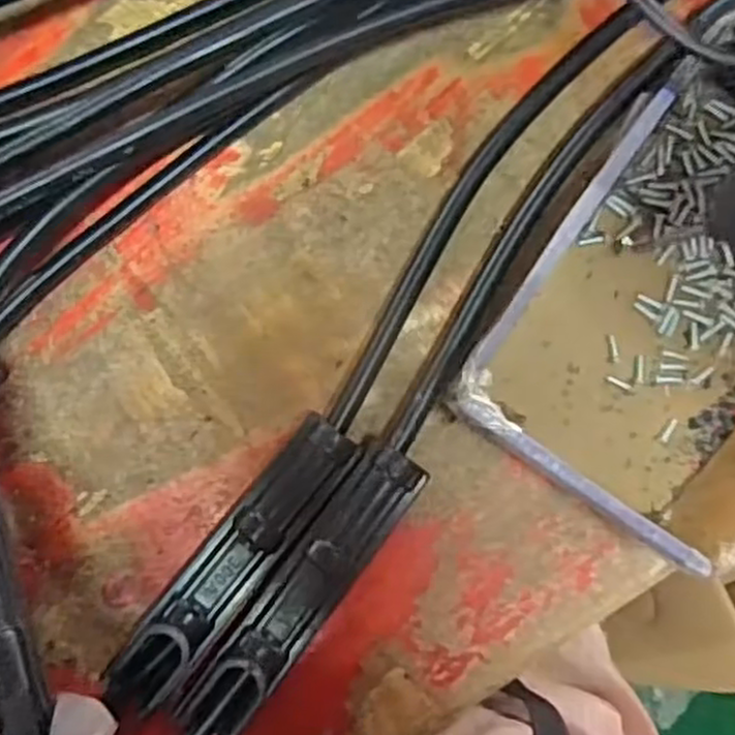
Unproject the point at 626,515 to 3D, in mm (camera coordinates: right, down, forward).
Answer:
(101, 58, 325)

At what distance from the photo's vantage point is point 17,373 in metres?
0.361

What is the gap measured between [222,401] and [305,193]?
0.110 metres

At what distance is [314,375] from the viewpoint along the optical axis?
1.214 feet

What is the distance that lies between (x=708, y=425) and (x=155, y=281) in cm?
27.0

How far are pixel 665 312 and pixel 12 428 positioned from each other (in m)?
0.316

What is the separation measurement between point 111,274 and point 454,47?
20.3 centimetres

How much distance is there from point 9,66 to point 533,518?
0.343m

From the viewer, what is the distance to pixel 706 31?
13.03 inches

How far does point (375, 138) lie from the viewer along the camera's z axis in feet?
1.217

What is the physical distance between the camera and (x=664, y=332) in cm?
37.1

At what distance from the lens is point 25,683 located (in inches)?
11.31

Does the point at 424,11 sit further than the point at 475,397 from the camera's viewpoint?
Yes

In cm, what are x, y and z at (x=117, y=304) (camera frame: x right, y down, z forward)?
(-12.7, -3.2, 36.6)

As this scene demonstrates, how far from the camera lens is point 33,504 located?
36.2 cm

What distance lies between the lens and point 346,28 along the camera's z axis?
366 millimetres

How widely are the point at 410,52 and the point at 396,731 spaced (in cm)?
32.6

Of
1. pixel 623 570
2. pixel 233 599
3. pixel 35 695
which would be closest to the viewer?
pixel 35 695

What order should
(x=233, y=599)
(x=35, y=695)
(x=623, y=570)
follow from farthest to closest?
(x=623, y=570)
(x=233, y=599)
(x=35, y=695)

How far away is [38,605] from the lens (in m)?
0.364

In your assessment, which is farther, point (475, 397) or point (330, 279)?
point (330, 279)

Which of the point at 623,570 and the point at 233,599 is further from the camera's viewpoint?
the point at 623,570

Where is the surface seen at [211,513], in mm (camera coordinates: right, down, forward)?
(-78, 69, 366)
